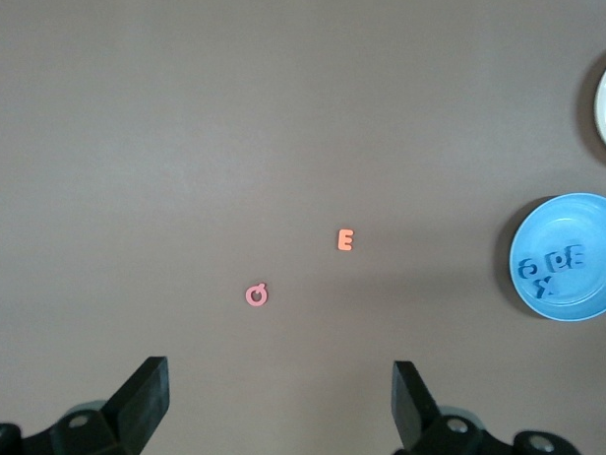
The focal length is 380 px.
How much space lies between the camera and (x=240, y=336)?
61.0 cm

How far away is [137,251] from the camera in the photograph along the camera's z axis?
23.59 inches

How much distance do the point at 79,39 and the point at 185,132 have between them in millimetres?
207

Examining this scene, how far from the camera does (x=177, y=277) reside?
60.3 cm

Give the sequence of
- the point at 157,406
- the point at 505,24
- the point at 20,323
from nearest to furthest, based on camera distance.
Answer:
the point at 157,406, the point at 505,24, the point at 20,323

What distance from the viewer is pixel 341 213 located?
1.945ft

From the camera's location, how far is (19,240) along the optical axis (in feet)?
1.96

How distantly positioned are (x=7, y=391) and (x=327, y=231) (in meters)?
0.58

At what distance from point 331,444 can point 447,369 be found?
22.9 centimetres

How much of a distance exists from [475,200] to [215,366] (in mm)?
491

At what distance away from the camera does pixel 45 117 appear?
0.58 meters

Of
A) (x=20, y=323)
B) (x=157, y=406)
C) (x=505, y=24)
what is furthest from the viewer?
(x=20, y=323)

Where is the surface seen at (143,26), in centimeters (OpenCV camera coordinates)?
(-23.8, -30.0, 57.0)

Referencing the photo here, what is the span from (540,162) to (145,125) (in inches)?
24.02

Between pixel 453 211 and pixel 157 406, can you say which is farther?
pixel 453 211

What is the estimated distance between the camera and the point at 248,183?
59.0cm

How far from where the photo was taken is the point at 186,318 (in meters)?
0.61

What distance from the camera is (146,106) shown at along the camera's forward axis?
1.904 ft

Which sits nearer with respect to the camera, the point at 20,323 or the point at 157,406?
the point at 157,406

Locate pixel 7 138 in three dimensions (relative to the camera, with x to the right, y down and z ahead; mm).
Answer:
(-454, -136, 585)

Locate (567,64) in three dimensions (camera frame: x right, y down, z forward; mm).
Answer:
(398, -245, 572)

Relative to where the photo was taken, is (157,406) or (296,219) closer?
(157,406)

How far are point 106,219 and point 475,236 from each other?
0.58 meters
